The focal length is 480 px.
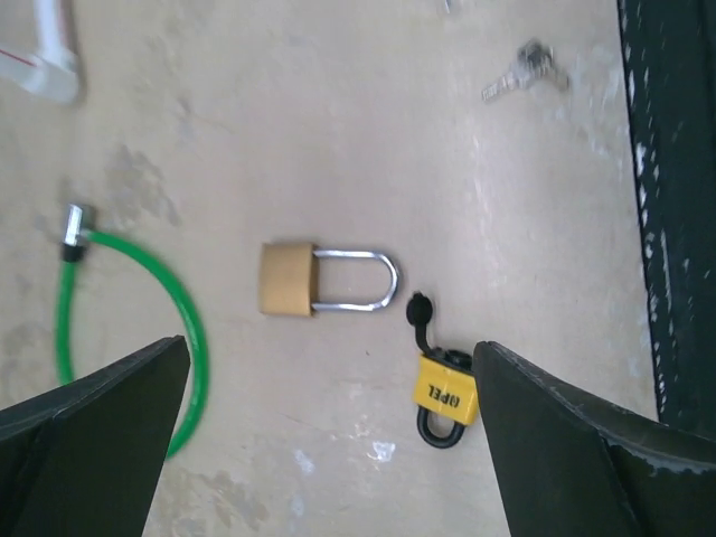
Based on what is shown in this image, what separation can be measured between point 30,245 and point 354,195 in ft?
1.255

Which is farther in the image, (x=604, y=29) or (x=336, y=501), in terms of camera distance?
(x=336, y=501)

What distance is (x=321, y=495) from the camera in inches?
14.69

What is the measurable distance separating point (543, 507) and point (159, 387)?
0.315 ft

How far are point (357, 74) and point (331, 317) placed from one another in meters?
0.191

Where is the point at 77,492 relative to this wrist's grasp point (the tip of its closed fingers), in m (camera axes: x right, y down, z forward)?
(-0.043, 0.016, -0.060)

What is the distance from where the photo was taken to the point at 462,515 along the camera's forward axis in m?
0.333

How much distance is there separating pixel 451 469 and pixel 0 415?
0.305 metres

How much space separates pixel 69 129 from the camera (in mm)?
499

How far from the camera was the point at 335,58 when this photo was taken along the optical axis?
1.260ft

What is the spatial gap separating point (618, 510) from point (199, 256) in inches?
15.86

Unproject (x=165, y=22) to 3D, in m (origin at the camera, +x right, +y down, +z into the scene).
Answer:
(-0.184, -0.233, 0.453)

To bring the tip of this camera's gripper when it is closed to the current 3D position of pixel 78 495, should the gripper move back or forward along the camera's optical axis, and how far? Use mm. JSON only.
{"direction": "back", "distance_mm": 60}

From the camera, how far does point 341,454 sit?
369 millimetres

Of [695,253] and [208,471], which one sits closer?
[695,253]

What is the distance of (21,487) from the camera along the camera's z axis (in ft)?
0.240

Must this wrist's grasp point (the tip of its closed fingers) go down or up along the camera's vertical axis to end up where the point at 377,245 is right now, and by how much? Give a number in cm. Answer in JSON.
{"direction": "up", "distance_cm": 4.3}

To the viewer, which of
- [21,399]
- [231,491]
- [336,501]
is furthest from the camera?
[21,399]

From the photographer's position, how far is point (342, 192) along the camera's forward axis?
376 mm

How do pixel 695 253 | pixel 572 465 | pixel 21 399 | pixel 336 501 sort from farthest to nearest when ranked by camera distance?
pixel 21 399
pixel 336 501
pixel 695 253
pixel 572 465

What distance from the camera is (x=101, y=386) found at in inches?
3.95

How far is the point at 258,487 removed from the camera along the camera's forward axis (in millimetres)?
395

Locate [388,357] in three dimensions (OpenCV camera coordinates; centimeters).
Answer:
(2.3, 6.6, 35.7)

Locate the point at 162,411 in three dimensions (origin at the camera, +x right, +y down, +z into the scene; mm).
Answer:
(-53, 38, 129)

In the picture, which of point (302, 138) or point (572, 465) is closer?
point (572, 465)

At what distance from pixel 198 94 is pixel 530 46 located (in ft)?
0.932

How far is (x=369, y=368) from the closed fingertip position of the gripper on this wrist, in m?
0.221
